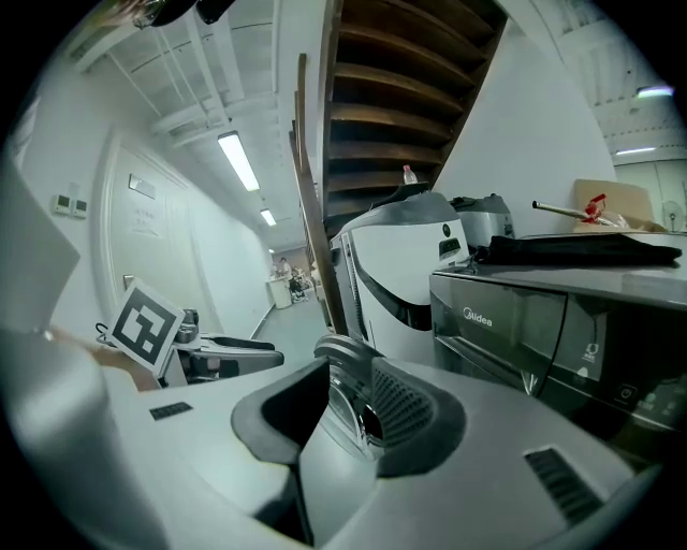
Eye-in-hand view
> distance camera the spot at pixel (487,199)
0.857 metres.
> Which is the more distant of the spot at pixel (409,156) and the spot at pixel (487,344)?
The spot at pixel (409,156).
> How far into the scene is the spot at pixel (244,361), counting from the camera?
0.148 metres.
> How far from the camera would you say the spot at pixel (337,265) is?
1.039 metres.
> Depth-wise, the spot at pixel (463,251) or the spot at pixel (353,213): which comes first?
The spot at pixel (463,251).
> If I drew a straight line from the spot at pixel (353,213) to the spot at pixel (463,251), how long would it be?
1.271 metres.
